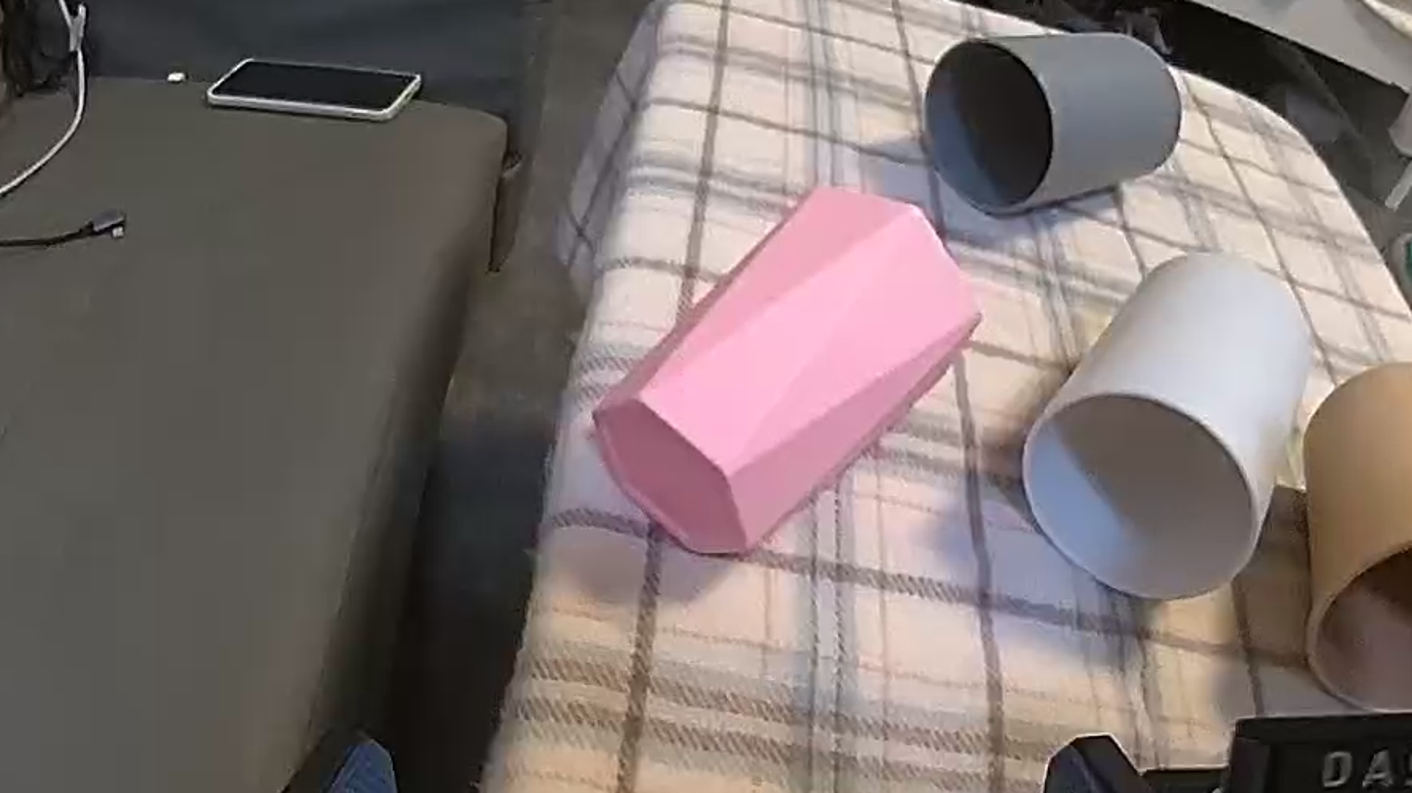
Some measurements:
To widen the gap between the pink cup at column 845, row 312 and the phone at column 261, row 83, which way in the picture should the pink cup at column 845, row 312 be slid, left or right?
right
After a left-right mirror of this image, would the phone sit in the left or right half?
right
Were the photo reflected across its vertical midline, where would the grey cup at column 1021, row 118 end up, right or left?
left
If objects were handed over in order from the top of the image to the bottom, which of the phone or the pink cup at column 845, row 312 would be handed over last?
the pink cup
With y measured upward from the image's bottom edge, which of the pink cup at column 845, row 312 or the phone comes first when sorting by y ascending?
the pink cup
